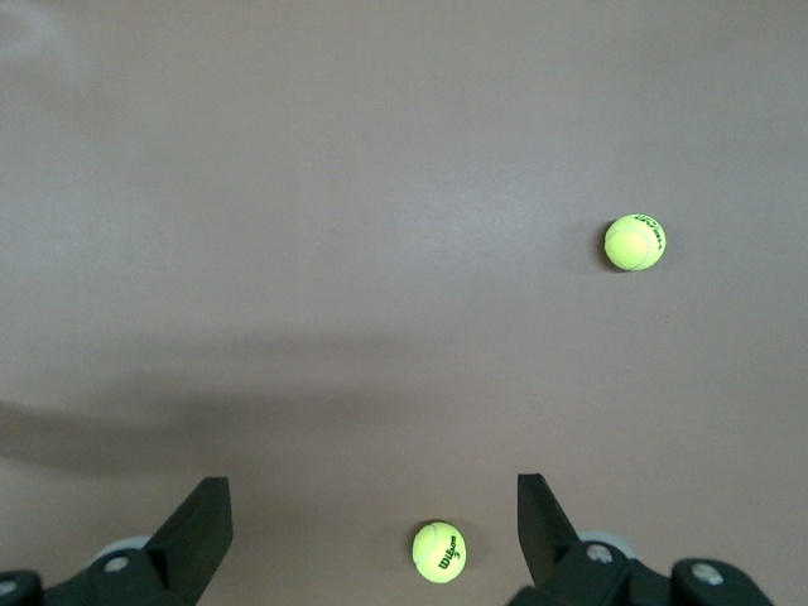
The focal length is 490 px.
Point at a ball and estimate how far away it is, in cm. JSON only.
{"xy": [635, 236], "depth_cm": 56.8}
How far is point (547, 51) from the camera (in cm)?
59.9
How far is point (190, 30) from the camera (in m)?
0.600
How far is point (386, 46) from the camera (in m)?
0.600
